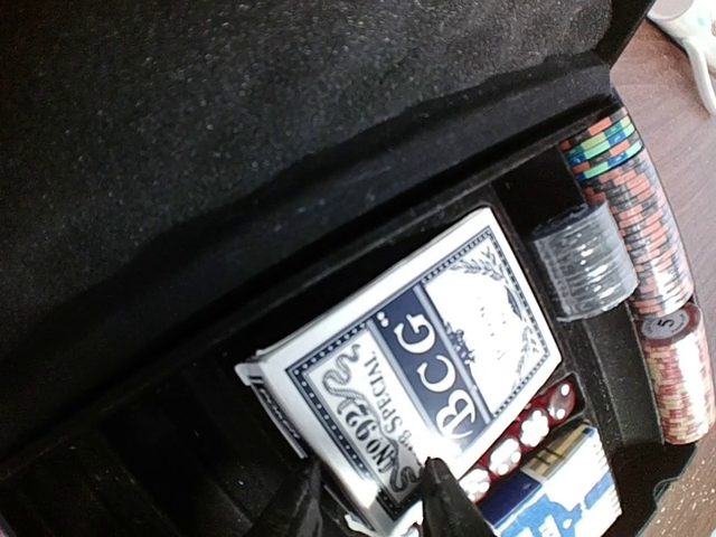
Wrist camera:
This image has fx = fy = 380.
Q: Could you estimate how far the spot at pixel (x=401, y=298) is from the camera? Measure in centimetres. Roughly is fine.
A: 10
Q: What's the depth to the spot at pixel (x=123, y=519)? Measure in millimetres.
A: 80
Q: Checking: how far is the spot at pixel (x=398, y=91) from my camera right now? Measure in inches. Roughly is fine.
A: 3
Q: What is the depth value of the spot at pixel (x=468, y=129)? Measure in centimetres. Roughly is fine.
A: 10
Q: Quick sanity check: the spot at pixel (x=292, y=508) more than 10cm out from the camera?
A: no
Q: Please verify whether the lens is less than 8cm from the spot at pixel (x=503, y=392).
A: no
